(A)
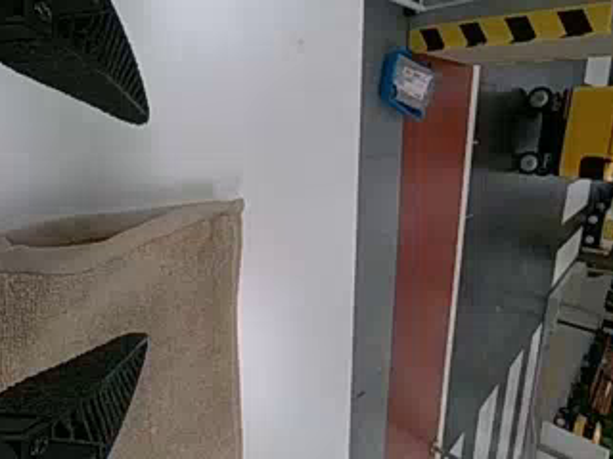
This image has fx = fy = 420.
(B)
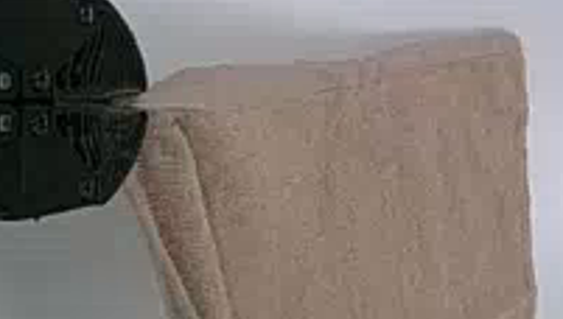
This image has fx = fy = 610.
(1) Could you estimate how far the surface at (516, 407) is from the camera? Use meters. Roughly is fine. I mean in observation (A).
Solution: 5.3 m
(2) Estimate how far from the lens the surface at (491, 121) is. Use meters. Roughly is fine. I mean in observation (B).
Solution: 0.4 m
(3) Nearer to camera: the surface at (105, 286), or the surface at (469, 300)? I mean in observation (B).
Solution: the surface at (105, 286)
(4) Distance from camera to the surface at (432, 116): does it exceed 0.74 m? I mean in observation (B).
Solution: no
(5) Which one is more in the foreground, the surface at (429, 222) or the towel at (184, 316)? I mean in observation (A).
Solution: the towel at (184, 316)
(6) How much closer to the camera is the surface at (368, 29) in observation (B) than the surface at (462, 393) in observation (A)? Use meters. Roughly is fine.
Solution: 3.2 m
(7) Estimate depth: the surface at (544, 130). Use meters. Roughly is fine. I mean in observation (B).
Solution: 0.5 m
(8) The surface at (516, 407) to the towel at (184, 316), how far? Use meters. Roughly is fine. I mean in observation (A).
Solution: 6.1 m
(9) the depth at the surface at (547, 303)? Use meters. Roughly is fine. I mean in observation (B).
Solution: 0.5 m
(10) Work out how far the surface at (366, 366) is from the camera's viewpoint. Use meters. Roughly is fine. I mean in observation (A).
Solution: 2.2 m
